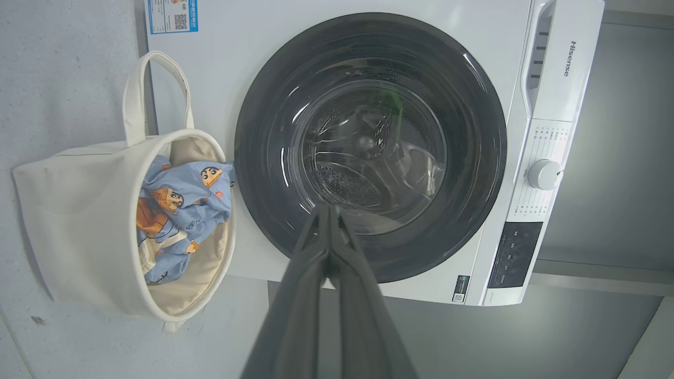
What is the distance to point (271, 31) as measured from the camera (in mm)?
490

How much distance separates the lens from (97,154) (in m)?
0.344

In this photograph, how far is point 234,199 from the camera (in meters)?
0.595

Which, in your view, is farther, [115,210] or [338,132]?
[338,132]

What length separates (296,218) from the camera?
0.573 meters

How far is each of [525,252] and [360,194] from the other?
39.9 centimetres

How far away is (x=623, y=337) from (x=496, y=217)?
1431mm

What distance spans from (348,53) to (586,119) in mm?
1187

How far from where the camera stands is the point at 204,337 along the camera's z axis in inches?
35.50

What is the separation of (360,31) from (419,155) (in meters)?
0.259

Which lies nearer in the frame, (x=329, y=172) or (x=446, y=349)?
(x=329, y=172)

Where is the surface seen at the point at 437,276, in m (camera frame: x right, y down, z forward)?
(0.226, 0.175, 0.598)

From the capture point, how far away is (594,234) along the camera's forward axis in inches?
46.61

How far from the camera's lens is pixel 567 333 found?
1.250 metres

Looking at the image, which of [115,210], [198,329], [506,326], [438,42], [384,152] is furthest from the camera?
[506,326]

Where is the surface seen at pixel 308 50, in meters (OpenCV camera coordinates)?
(-0.059, -0.274, 0.464)

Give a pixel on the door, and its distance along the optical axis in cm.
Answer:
(474, 147), 50.9 cm

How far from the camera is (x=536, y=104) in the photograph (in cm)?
49.7
